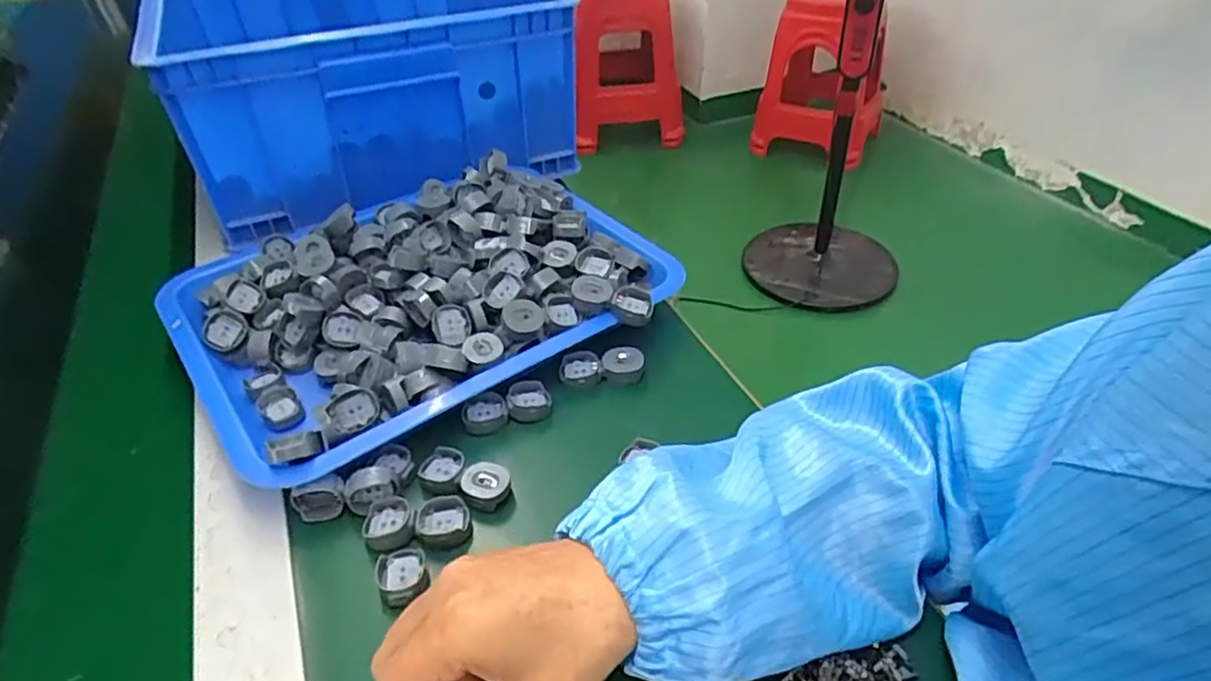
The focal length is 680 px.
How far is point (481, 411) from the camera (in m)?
0.439
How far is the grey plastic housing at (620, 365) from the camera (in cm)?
47.8
